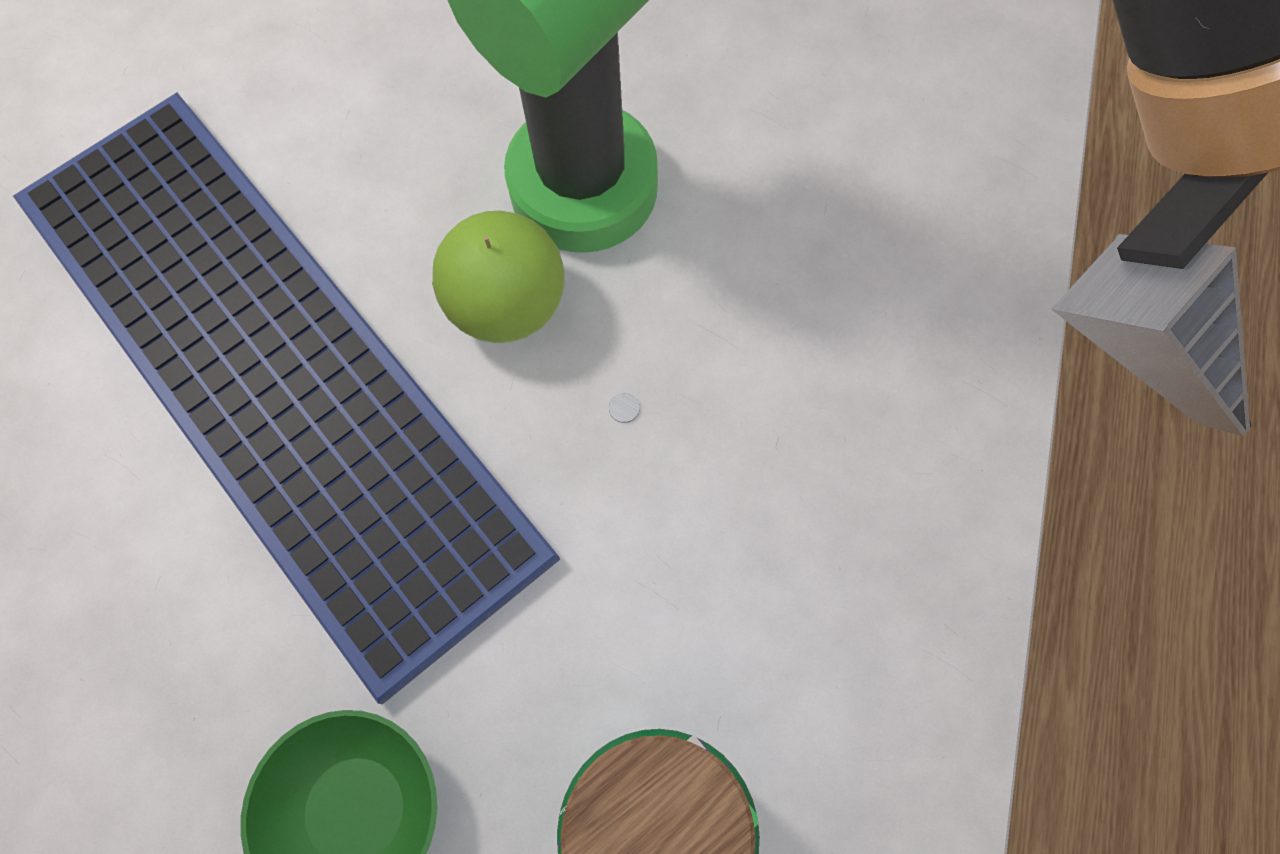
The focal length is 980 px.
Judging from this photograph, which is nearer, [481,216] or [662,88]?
[481,216]

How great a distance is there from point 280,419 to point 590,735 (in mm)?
268

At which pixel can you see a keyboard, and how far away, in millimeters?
(287,396), 607 millimeters

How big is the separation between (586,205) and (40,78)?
1.394 ft

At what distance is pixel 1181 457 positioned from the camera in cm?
144.0

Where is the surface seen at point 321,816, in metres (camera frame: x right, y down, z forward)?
(-0.175, 0.214, 0.538)

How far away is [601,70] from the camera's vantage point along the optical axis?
1.723 feet

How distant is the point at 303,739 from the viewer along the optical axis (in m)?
0.534

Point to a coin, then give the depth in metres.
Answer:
(624, 408), 0.616 metres

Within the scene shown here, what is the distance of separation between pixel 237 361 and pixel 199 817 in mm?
268

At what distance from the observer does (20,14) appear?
2.397 feet

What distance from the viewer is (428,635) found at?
557 mm

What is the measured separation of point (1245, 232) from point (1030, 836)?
1001 mm

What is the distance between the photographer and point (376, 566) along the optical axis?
0.571m

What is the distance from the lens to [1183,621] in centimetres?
136.2

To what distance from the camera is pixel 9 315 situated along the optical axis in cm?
64.8

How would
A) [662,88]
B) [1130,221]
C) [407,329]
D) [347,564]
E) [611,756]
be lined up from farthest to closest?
[1130,221] > [662,88] > [407,329] > [347,564] > [611,756]

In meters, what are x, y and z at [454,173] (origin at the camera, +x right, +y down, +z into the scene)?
(-0.128, -0.176, 0.678)

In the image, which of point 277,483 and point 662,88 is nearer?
point 277,483
